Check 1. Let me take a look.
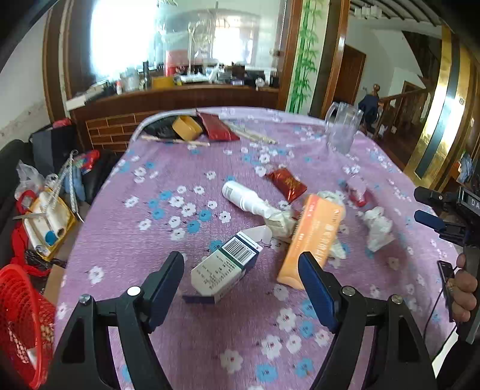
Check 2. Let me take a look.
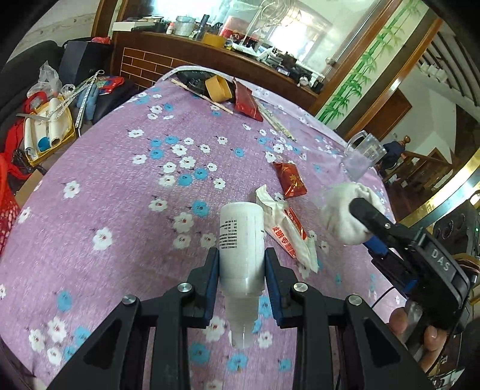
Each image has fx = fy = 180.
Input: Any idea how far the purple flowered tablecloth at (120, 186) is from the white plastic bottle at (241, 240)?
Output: About 17.1 cm.
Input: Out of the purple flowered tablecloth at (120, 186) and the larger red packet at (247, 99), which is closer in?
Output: The purple flowered tablecloth.
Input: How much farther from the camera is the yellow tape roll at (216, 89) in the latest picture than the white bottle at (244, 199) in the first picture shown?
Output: 11.4 cm.
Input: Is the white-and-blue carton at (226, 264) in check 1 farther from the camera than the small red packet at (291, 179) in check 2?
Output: No.
